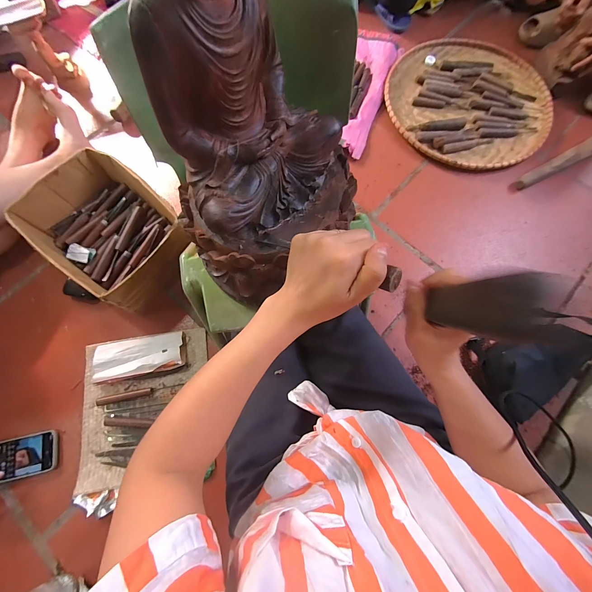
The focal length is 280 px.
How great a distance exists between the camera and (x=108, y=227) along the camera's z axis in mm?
671

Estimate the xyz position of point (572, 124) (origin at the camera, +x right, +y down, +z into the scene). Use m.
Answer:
(0.789, -0.490, 0.801)

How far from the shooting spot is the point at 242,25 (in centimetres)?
21.7

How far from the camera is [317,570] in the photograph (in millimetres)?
198

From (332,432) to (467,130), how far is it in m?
0.905

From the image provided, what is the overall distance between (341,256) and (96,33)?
33.7 centimetres

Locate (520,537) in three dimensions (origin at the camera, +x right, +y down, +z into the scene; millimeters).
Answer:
(163, 176, 204)

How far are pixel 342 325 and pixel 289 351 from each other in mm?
101

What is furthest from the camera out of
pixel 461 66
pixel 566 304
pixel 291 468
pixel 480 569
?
pixel 461 66

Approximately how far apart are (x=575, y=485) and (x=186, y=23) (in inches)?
31.60

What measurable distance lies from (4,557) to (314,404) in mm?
687

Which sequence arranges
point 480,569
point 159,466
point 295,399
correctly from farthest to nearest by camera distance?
point 295,399, point 159,466, point 480,569

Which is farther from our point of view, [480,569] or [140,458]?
[140,458]

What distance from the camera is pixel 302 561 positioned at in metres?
0.205

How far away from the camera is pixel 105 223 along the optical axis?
67.3cm

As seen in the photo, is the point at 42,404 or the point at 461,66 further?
the point at 461,66

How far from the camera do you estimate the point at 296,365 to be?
475 millimetres

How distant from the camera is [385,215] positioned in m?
0.775

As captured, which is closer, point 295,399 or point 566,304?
point 295,399

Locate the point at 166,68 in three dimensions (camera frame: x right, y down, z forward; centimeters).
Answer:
(-10.0, -17.5, 21.6)

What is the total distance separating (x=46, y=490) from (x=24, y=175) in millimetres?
720

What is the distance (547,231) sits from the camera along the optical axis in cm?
72.6

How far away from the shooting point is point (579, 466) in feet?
1.652
